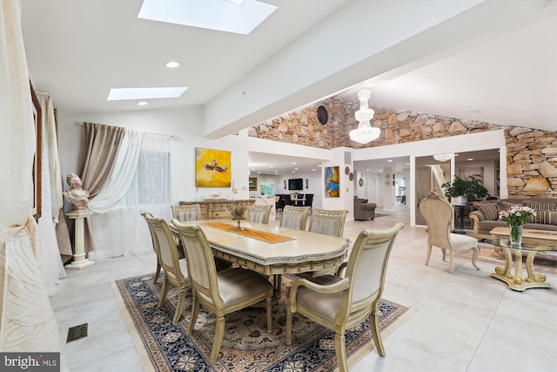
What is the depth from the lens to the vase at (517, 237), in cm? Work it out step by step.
Edge pixels: (516, 225), (516, 248)
Physical span across the line of sight ~ 28.9 cm
Apparent span = 248 - 225 = 23 px
Focal length ~ 250 px
Depth = focal length * physical span / apparent span = 250 * 28.9 / 23 = 314.1 cm
